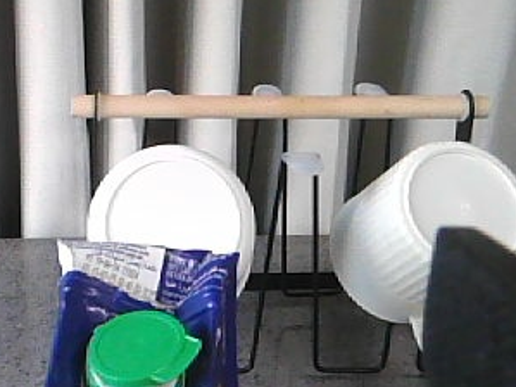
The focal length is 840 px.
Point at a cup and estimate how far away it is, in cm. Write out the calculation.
Location: (451, 182)
Opposite edges: (354, 299), (504, 166)
Size in pixels = sqrt((504 - 354)**2 + (299 - 166)**2) = 200 px
Real size ~ 11.7 cm
Depth = focal length * real size / size in pixels = 840 * 11.7 / 200 = 49.1 cm
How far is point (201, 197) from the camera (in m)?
0.437
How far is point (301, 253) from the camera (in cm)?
66.7
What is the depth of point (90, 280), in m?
0.282
